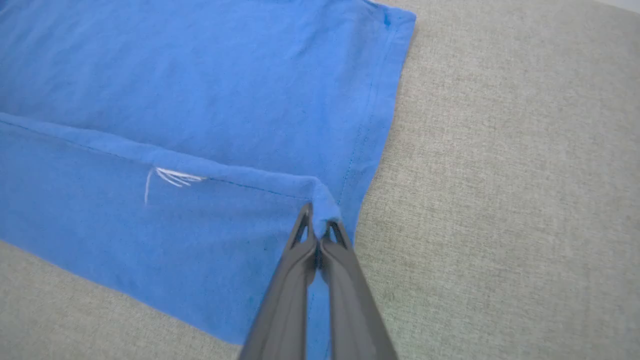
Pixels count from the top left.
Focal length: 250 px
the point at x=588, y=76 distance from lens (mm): 189
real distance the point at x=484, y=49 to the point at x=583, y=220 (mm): 149
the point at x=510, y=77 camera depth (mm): 188
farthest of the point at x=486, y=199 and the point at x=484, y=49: point at x=484, y=49
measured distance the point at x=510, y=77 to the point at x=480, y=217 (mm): 121
